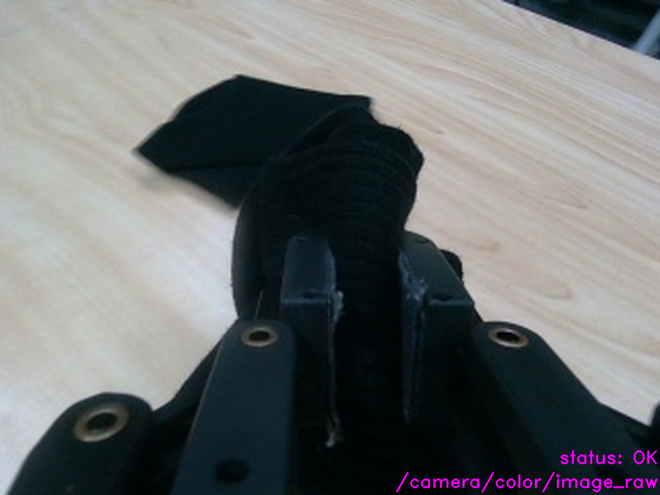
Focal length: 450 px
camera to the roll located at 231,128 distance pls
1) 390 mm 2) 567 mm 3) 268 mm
3)
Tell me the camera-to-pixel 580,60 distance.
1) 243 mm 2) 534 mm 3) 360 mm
3)
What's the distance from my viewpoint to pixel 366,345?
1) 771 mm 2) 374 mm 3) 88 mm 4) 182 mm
3)
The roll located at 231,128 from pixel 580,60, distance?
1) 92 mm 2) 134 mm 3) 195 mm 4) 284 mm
4)
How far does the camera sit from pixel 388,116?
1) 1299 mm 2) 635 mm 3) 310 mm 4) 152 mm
3)
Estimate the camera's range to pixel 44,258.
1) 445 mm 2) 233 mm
2)
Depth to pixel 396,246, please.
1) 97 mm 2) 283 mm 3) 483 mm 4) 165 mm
1)
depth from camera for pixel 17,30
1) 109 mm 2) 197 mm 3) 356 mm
3)
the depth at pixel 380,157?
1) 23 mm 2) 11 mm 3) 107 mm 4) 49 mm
3)
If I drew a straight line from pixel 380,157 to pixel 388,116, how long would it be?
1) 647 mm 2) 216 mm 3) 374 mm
2)
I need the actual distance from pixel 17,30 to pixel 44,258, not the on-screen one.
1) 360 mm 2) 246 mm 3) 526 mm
2)
